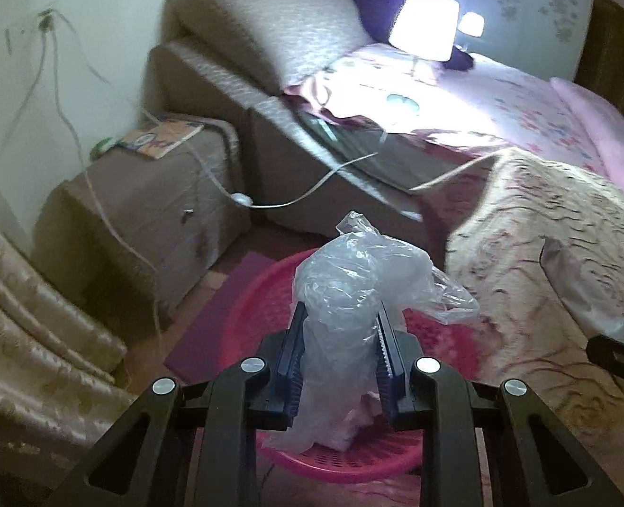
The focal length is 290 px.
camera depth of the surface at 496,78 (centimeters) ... 114.1
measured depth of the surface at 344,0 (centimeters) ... 103.0
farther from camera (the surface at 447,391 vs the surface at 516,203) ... surface at 516,203
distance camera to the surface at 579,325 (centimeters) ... 15.1
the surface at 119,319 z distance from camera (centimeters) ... 82.0
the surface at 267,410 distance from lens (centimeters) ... 6.7
